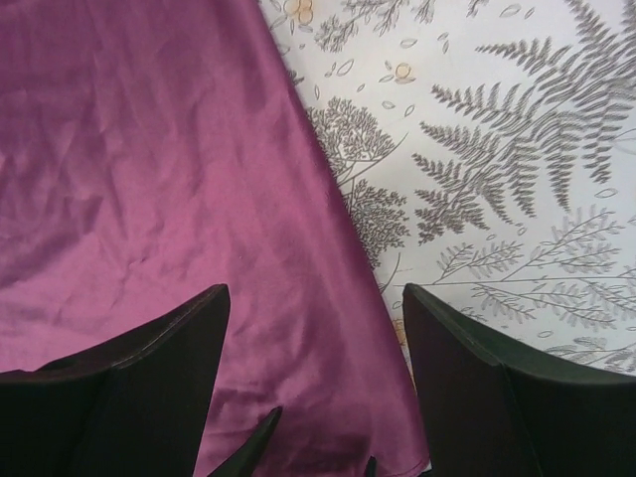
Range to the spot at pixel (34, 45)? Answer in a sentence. The camera is separated from the spot at pixel (34, 45) by 10.0 in.
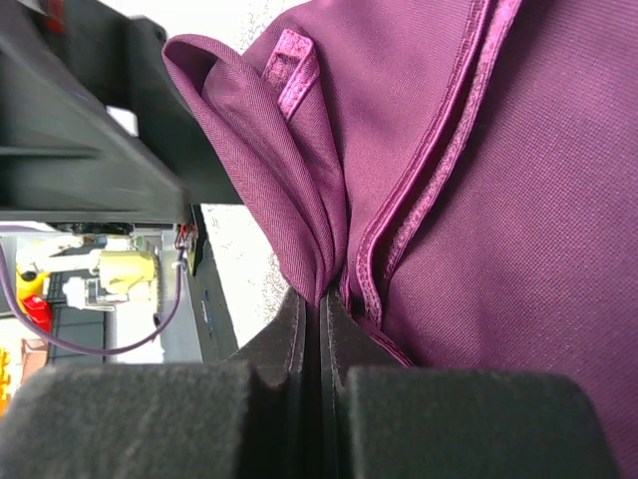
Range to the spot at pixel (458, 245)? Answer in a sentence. The camera is separated from the spot at pixel (458, 245) by 4.0 in.
